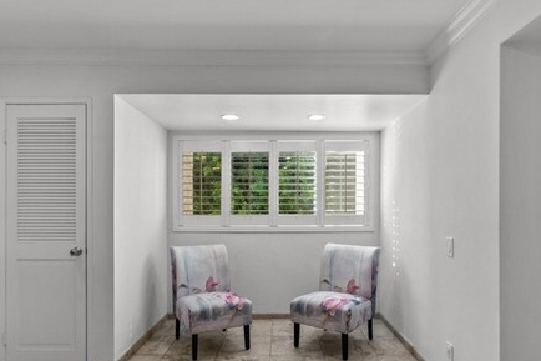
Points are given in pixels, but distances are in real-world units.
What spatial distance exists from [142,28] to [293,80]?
3.61 feet

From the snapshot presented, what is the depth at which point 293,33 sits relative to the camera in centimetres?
275

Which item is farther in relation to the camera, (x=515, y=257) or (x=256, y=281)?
(x=256, y=281)

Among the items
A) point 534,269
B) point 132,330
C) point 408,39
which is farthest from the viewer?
point 132,330

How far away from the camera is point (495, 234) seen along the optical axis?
2106 mm

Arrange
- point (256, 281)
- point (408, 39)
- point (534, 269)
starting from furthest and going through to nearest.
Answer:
point (256, 281) > point (408, 39) > point (534, 269)

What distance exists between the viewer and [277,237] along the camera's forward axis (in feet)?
15.1

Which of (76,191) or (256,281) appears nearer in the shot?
(76,191)

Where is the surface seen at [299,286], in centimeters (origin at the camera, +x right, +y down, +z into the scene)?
(33, 120, 456)

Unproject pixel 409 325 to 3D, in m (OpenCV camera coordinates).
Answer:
(1.22, 1.27, 3.51)

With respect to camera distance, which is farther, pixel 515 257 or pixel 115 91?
pixel 115 91

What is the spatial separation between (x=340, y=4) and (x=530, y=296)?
186 centimetres

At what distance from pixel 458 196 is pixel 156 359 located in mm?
2655

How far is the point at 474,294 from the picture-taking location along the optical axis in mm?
2325

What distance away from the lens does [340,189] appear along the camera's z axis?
4660mm

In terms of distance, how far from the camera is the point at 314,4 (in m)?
2.36

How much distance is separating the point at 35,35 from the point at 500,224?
3116mm

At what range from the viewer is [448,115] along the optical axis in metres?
2.75

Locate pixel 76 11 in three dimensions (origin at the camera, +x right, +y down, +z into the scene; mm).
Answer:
(-1146, -991, 2496)

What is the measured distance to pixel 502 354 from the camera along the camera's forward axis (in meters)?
2.03

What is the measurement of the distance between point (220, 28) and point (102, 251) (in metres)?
1.83

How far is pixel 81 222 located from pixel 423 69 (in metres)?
2.83

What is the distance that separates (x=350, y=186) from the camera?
4668 millimetres
